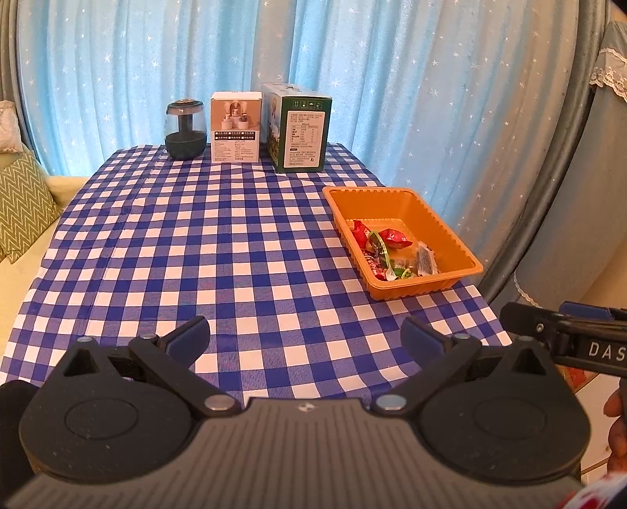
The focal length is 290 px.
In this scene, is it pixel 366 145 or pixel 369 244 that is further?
pixel 366 145

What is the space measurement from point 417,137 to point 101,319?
1.094m

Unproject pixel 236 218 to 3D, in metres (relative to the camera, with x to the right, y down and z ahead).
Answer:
(-0.137, -0.058, 0.567)

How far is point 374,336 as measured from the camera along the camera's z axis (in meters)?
0.384

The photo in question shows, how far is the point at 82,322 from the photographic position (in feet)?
1.062

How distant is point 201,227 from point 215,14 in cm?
77.6

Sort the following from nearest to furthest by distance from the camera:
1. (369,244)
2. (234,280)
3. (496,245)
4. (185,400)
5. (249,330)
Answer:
(185,400) < (249,330) < (234,280) < (369,244) < (496,245)

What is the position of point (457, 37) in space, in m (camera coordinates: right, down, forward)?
(0.527, -0.732, 0.714)

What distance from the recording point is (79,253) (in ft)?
1.397

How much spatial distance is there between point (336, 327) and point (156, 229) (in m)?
0.380

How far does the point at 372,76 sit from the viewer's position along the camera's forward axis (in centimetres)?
90.1

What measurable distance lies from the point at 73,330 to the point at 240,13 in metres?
1.055

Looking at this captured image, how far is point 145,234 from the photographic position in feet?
1.622

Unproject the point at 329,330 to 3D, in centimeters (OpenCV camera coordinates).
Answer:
(3.3, 11.2, 38.6)

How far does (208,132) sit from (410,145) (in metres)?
0.727

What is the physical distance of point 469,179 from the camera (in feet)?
3.694

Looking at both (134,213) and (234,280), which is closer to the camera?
(234,280)

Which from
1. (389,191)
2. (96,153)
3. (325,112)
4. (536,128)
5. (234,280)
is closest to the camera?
(234,280)

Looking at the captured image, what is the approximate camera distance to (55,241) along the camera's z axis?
0.431 m

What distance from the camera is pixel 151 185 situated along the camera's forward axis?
0.633 metres

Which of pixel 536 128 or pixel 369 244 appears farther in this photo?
pixel 536 128

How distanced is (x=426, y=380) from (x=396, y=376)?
0.986ft

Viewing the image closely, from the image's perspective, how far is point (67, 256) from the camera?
41.4 centimetres
